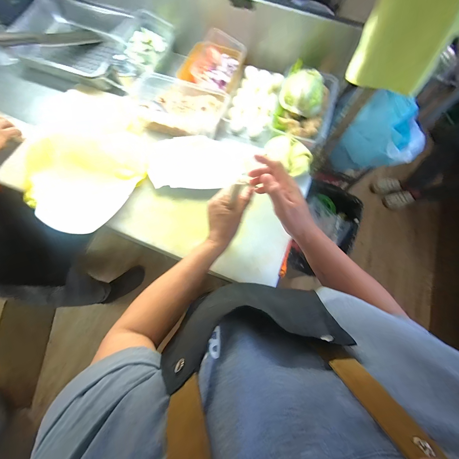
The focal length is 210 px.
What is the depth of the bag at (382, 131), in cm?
74.8
